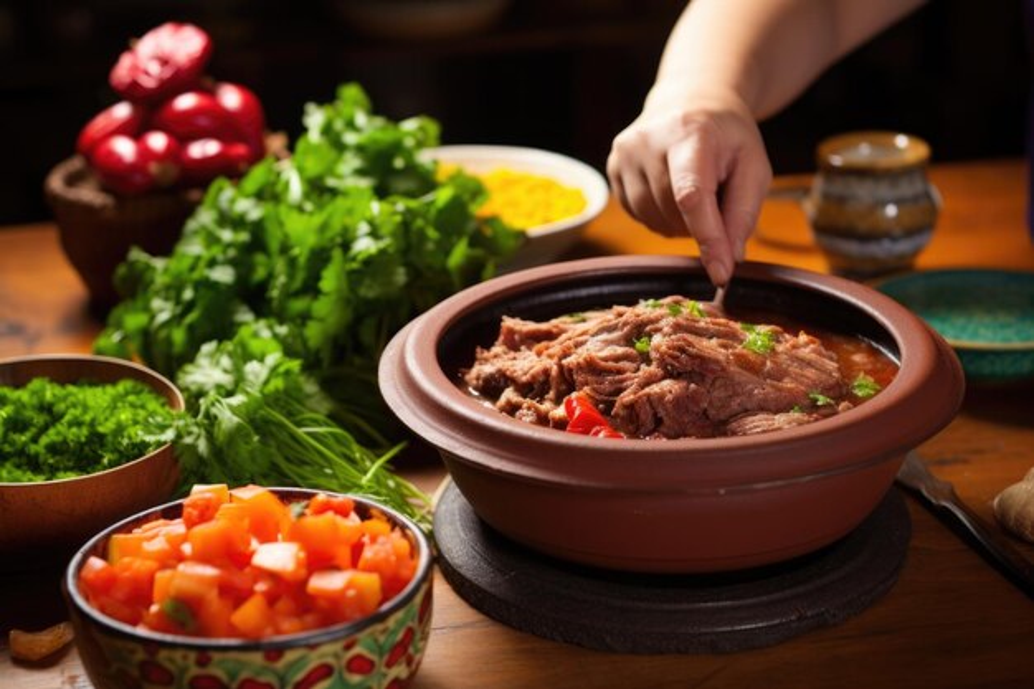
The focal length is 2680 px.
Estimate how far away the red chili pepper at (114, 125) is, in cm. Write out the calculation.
Opposite edges: (75, 144), (144, 111)
True size ≈ 4.6 cm
Size in pixels = √((144 − 75)² + (144 − 111)²) = 76 px
Depth = focal length × true size / size in pixels = 2680 × 4.6 / 76 = 162.2 cm
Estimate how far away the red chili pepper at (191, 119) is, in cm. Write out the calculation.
Opposite edges: (151, 119), (234, 117)
True size ≈ 5.0 cm
Size in pixels = √((234 − 151)² + (119 − 117)²) = 83 px
Depth = focal length × true size / size in pixels = 2680 × 5.0 / 83 = 161.4 cm
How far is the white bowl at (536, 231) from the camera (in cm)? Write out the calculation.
Opposite edges: (428, 152), (608, 201)
True size ≈ 11.8 cm
Size in pixels = √((608 − 428)² + (201 − 152)²) = 187 px
Depth = focal length × true size / size in pixels = 2680 × 11.8 / 187 = 169.1 cm
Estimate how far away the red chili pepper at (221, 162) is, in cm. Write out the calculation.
Opposite edges: (180, 165), (251, 150)
True size ≈ 4.4 cm
Size in pixels = √((251 − 180)² + (165 − 150)²) = 73 px
Depth = focal length × true size / size in pixels = 2680 × 4.4 / 73 = 161.5 cm
